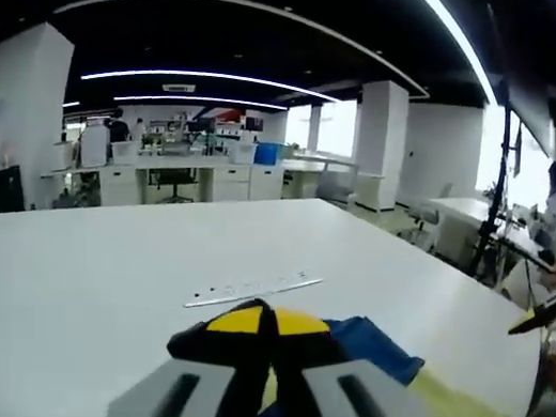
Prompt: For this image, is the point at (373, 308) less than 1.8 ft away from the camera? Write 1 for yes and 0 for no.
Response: 1

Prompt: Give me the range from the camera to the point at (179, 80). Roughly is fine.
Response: 16 ft

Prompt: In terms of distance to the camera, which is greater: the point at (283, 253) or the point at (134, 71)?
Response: the point at (134, 71)

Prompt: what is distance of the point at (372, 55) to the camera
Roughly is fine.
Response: 9 ft

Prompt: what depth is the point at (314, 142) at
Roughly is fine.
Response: 20 ft

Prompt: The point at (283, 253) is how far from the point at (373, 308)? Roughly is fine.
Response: 1 ft

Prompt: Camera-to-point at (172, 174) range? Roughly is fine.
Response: 9 ft

